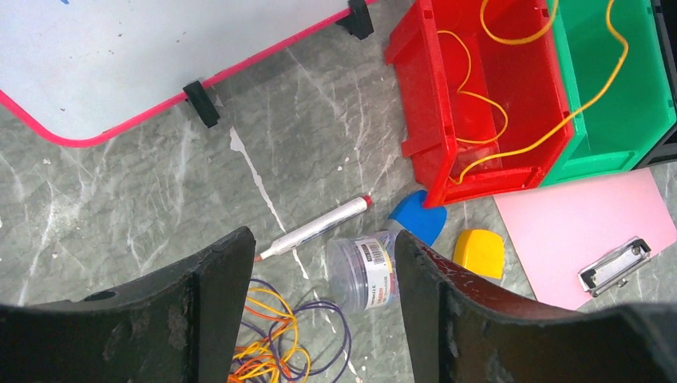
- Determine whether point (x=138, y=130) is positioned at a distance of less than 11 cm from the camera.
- no
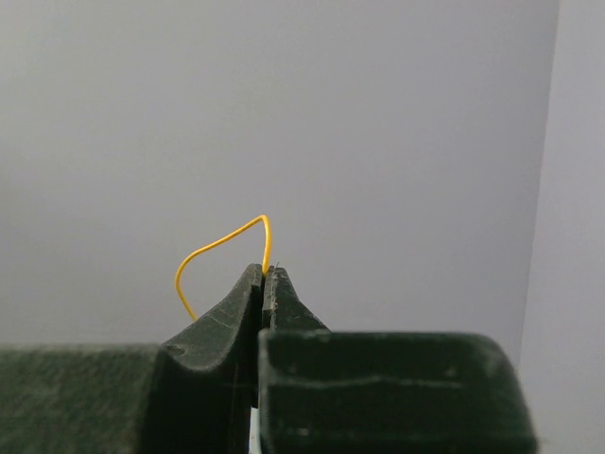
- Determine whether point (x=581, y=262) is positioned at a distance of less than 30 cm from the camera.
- no
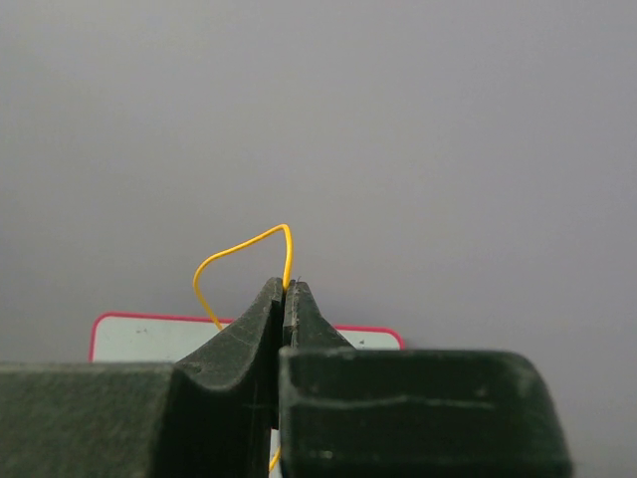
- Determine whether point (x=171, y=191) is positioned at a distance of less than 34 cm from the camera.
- no
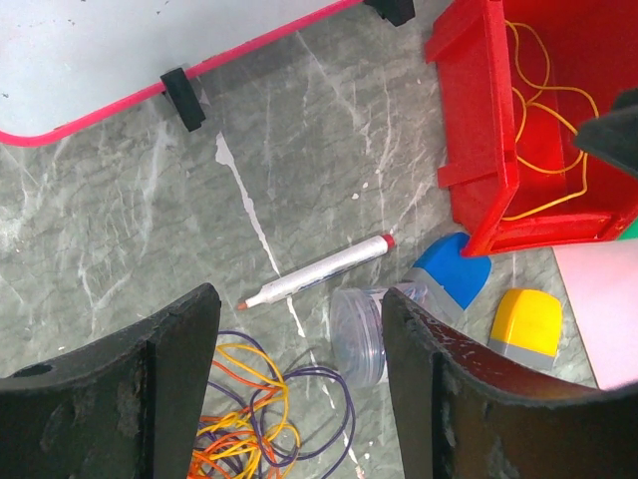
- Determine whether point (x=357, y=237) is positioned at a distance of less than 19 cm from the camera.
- no
